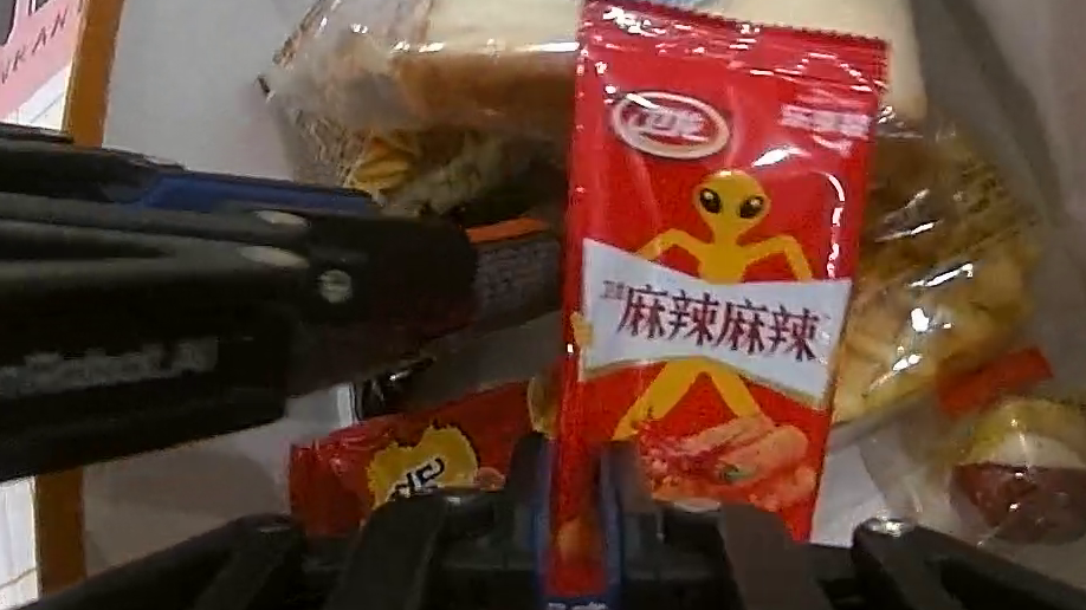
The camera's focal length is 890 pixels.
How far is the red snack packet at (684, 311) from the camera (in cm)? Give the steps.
Real size ≈ 4.6 cm
Edge pixels: (564, 293), (839, 336)
Apparent size = √((839 - 564)² + (336 - 293)²) = 278 px
Distance from the camera = focal length × real size / apparent size = 890 × 4.6 / 278 = 14.7 cm
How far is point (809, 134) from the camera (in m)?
0.142
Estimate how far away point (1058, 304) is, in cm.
18.0
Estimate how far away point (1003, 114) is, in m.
0.195
